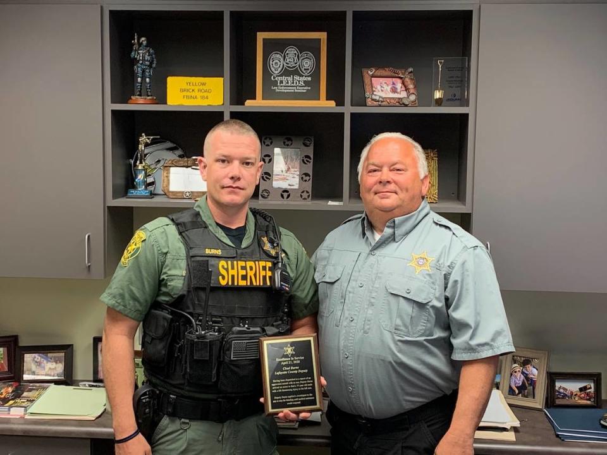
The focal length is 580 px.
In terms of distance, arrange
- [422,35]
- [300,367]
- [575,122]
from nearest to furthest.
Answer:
[300,367] → [575,122] → [422,35]

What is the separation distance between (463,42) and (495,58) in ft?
1.11

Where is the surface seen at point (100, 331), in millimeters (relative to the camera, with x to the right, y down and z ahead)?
(-931, 478, 2646)

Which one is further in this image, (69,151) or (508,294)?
(508,294)

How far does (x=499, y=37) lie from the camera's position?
2025 mm

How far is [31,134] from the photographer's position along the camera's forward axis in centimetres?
214

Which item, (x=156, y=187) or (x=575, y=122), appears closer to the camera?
(x=575, y=122)

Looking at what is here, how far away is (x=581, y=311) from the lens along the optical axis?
250cm

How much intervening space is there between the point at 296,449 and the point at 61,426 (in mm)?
1053

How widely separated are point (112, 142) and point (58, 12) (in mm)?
498

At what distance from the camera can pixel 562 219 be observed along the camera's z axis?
2.05 metres

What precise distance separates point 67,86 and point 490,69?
153 centimetres

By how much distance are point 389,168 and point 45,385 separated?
1713 mm

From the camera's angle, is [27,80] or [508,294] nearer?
[27,80]

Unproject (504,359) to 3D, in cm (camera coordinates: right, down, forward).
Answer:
(83, 55, 238)

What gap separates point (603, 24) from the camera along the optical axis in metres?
1.99

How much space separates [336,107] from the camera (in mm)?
2117

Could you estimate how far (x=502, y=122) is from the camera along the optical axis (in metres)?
2.05

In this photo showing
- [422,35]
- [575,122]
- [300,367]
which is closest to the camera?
[300,367]

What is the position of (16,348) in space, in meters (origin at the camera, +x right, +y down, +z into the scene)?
(-1.26, 0.53, 2.53)

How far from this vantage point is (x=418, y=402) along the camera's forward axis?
1716mm

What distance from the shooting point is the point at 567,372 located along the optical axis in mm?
2377

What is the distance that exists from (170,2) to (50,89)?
0.55 m
